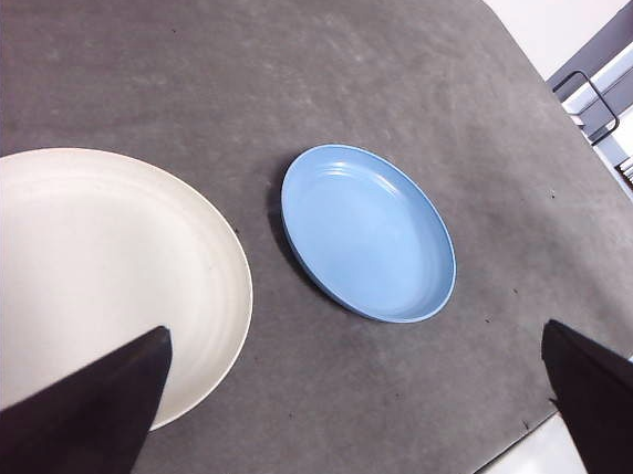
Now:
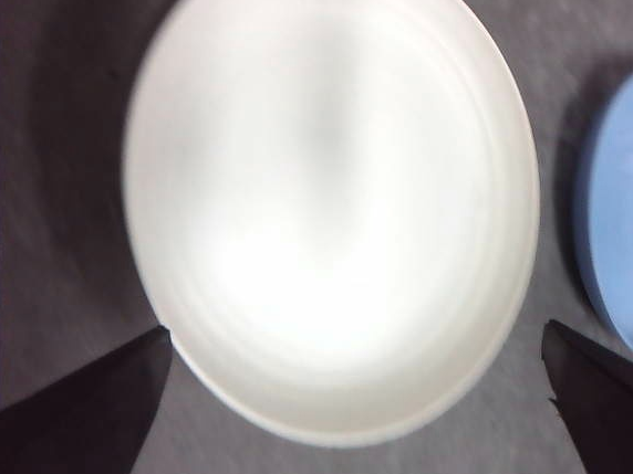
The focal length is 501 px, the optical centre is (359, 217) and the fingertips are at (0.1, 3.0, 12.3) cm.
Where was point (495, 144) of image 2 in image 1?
[203, 229]
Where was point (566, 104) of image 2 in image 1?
[265, 192]
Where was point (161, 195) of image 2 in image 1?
out of view
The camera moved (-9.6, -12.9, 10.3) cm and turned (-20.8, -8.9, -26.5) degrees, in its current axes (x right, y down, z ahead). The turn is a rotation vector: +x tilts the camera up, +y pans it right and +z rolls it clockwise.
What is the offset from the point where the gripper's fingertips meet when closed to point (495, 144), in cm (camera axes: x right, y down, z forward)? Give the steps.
Same point in image 1: (203, 229)
Lens distortion: small
Without the rotation = (203, 229) rotated by (20.8, 8.9, 26.5) degrees = (329, -9)
Disparity in x = 329 - 495 = -166 px
Pixels from centre = 329 - 359 = -30 px
Depth = (focal length * move right - pixels from centre * move ahead) / disparity = (501 * (-9.6) - (-30) * 10.3) / (-166) = (-4809.6 - (-309)) / (-166) = -4500.6 / (-166) = 27.1 cm
Right of the camera = (x - centre x) * depth / focal length = (495 - 359) * 27.1 / 501 = 7.4 cm
Down from the camera = (y - centre y) * depth / focal length = (144 - 217) * 27.1 / 501 = -3.9 cm
Offset = (right, down, depth) - fingertips = (7.4, -3.9, 27.1) - (0.1, 3.0, 12.3) = (7.3, -6.9, 14.8) cm
Would closing now pinch that exact spot? no
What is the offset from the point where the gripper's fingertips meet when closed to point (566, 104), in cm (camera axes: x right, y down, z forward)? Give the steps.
Same point in image 1: (265, 192)
Lens distortion: small
Without the rotation = (265, 192) rotated by (20.8, 8.9, 26.5) degrees = (404, -20)
Disparity in x = 404 - 566 = -162 px
Pixels from centre = 404 - 359 = 45 px
Depth = (focal length * move right - pixels from centre * move ahead) / disparity = (501 * (-9.6) - 45 * 10.3) / (-162) = (-4809.6 - 463.5) / (-162) = -5273.1 / (-162) = 32.6 cm
Right of the camera = (x - centre x) * depth / focal length = (566 - 359) * 32.6 / 501 = 13.5 cm
Down from the camera = (y - centre y) * depth / focal length = (104 - 217) * 32.6 / 501 = -7.4 cm
Offset = (right, down, depth) - fingertips = (13.5, -7.4, 32.6) - (0.1, 3.0, 12.3) = (13.4, -10.4, 20.3) cm
Would closing now pinch that exact spot? no
